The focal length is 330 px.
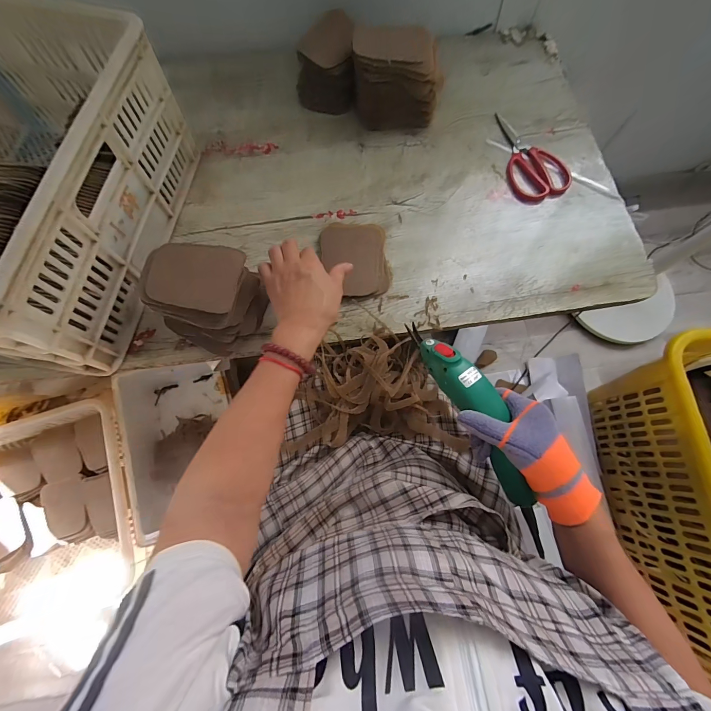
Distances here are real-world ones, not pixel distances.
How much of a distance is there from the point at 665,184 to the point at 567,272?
1.32 meters

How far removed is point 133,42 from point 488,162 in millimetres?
539

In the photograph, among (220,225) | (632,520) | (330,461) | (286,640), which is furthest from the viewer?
(632,520)

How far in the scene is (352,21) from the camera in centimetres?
55.1

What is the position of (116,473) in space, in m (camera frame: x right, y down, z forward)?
(-0.550, 0.272, 0.772)

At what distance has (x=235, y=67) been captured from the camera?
66.8 centimetres

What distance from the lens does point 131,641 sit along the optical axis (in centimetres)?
17.9

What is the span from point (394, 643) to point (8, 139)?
36.44 inches

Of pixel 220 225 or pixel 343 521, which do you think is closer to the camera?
pixel 343 521

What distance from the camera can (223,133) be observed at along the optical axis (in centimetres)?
60.5

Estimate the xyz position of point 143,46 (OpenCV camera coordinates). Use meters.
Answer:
(-0.267, -0.389, 0.420)

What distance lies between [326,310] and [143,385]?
0.83 meters

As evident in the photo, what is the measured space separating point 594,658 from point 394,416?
345 mm

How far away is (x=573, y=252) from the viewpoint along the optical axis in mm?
536

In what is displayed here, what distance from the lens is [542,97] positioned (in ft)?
2.10

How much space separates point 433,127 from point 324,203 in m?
0.26

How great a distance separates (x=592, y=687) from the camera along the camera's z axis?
18.4cm

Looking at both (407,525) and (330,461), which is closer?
(407,525)

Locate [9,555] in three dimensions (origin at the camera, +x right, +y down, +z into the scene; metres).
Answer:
(-0.860, 0.498, 0.835)

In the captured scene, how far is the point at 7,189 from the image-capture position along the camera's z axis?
0.43 m

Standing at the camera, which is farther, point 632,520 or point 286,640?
point 632,520

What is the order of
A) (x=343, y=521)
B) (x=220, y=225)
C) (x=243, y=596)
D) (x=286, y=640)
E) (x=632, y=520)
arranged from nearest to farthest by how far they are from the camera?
(x=286, y=640), (x=243, y=596), (x=343, y=521), (x=220, y=225), (x=632, y=520)

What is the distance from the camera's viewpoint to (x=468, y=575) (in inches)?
9.06
